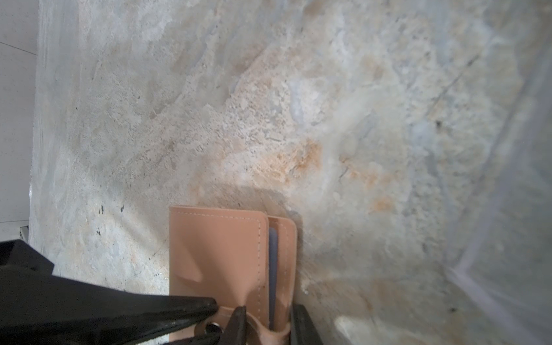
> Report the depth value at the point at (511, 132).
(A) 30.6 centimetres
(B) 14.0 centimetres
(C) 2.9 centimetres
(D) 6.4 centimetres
(D)
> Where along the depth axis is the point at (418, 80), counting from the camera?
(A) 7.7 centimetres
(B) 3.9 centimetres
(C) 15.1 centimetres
(A)
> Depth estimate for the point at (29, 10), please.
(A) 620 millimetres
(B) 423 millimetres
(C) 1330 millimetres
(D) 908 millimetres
(B)
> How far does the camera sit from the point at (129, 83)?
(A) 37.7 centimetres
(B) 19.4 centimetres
(B)
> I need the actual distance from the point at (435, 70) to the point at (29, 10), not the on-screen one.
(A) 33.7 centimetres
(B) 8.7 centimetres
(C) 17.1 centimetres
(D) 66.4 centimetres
(D)
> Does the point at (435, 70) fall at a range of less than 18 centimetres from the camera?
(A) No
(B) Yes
(B)
